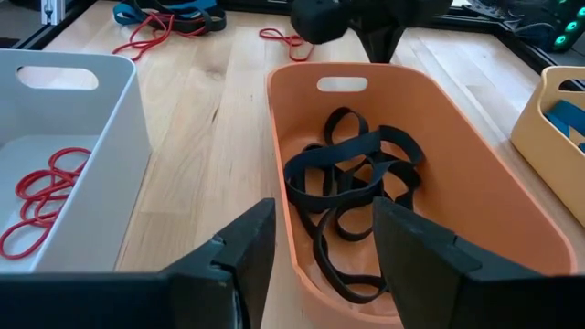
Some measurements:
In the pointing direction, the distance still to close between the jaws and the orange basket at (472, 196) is 3.7 inches.
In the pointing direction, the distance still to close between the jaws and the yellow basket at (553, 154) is 6.6 inches.
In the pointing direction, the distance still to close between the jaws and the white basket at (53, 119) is 6.3 inches.
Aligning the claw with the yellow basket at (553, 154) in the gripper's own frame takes 9.3 inches to the right and 1.3 inches down.
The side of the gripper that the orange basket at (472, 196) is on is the right.
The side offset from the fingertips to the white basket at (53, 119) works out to 8.6 inches to the left.
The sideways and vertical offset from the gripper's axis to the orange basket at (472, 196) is 4.6 inches to the right and 1.6 inches down.
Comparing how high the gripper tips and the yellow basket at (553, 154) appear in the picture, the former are lower.
